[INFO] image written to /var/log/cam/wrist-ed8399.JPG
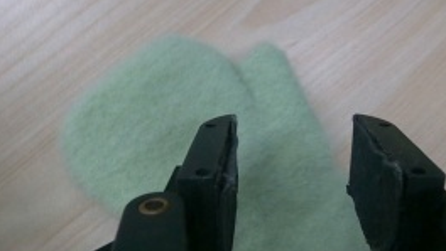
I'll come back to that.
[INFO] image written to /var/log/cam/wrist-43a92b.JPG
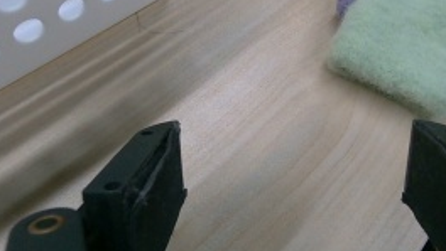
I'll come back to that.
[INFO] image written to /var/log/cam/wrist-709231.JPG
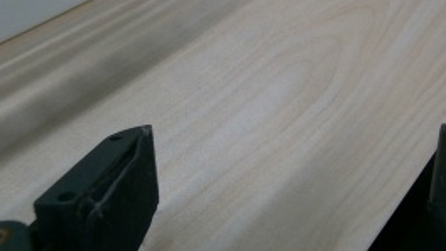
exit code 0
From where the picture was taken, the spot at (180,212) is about 4.8 in away.
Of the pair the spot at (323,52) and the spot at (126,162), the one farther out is the spot at (323,52).
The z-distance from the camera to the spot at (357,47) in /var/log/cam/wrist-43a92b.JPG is 5.8 in.
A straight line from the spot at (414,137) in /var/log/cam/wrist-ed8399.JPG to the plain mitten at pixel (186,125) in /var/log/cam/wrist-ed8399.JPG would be 3.5 in long.
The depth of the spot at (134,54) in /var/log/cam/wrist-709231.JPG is 5.9 in.
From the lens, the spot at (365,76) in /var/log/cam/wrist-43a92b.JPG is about 5.9 in away.
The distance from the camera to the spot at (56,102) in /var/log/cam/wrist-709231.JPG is 5.4 in.
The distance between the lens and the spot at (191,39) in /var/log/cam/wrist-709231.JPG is 6.1 in.
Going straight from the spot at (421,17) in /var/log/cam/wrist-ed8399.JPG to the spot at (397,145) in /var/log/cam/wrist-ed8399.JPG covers 4.0 in.
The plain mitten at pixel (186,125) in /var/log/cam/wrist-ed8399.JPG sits 5.1 in from the camera.
